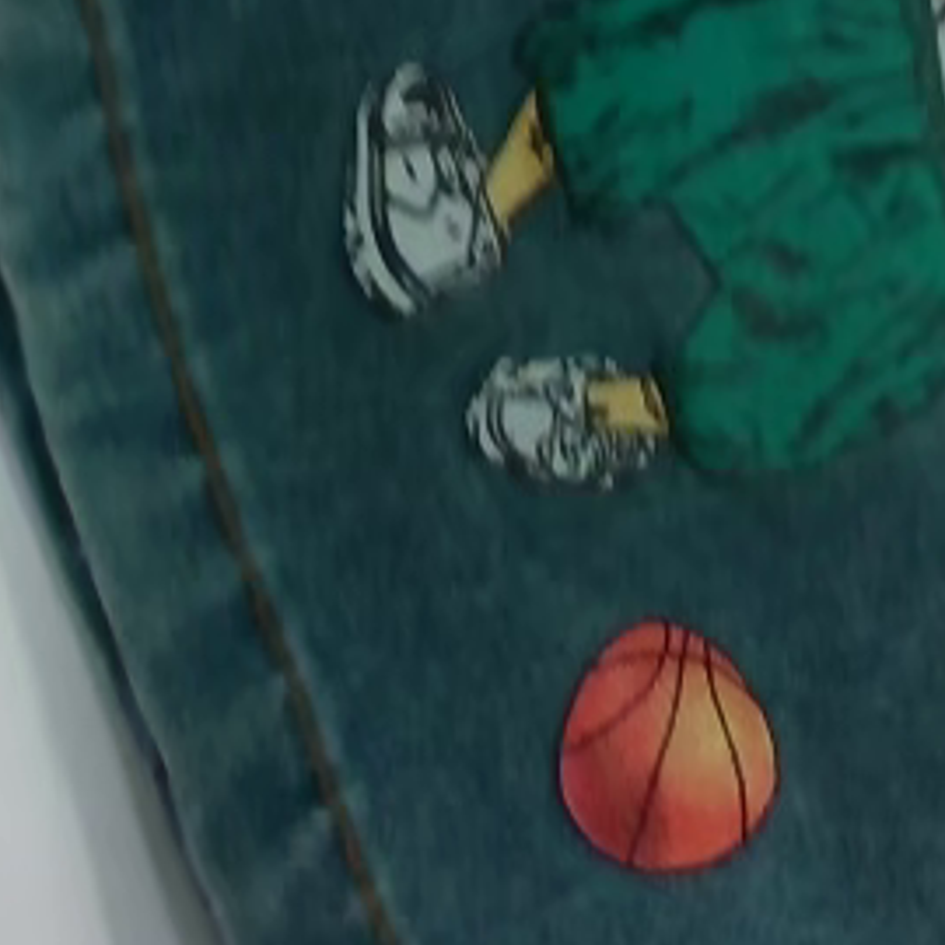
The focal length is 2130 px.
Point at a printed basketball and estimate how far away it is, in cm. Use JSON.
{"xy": [670, 771], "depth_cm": 22.8}
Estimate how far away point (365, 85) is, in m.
0.219
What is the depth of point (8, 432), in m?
0.202
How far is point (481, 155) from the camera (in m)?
0.225
